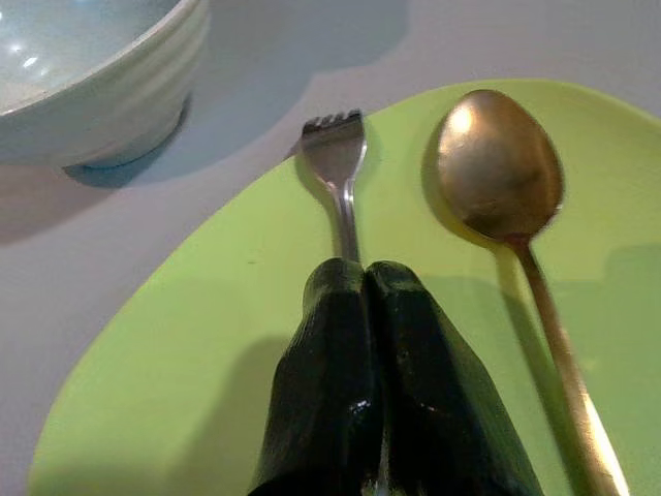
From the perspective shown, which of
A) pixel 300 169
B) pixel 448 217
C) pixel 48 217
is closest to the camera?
pixel 448 217

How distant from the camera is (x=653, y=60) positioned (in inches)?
6.33

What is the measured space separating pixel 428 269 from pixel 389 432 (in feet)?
0.23

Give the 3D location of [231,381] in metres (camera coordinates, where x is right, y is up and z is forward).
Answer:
(-0.029, -0.041, 0.123)

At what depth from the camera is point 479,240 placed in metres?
0.13

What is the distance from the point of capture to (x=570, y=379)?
0.10 m

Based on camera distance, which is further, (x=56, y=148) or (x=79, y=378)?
(x=56, y=148)

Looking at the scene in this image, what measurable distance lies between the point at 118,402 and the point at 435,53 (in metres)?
0.19

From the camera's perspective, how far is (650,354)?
10.0 centimetres

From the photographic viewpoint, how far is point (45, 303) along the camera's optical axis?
165 millimetres

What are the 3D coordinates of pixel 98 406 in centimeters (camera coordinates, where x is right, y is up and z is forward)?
(-6.9, -4.8, 12.4)

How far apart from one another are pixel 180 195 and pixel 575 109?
0.515ft

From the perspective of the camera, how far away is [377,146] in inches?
6.03

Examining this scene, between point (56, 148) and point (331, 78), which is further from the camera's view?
point (331, 78)

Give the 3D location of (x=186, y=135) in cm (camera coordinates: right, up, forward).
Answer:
(-7.2, 5.4, 20.8)

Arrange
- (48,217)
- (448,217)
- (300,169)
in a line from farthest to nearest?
(48,217) > (300,169) > (448,217)

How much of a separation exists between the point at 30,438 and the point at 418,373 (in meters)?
0.14

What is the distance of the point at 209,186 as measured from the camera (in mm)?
182

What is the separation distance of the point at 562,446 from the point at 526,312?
3.4 centimetres

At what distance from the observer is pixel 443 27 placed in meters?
0.21

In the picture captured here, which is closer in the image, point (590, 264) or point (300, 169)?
point (590, 264)

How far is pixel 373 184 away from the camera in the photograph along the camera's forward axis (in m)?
0.15
